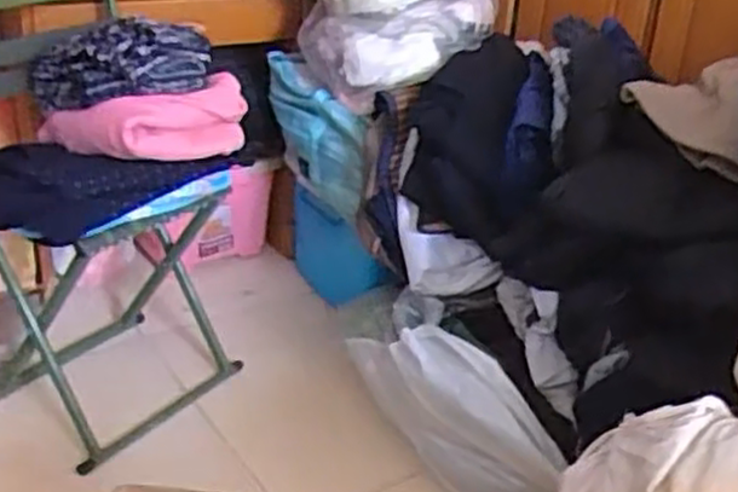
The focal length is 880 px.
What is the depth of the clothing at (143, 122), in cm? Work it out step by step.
Edges: (41, 139), (242, 92)
True span ~ 30.9 cm
Apparent span = sqrt((242 - 41)**2 + (139 - 92)**2) = 206 px
Depth = focal length * true span / apparent span = 880 * 30.9 / 206 = 132.0 cm
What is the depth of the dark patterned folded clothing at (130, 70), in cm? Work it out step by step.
Edges: (29, 74), (211, 47)
True span ~ 27.7 cm
Apparent span = sqrt((211 - 29)**2 + (74 - 47)**2) = 184 px
Depth = focal length * true span / apparent span = 880 * 27.7 / 184 = 132.5 cm
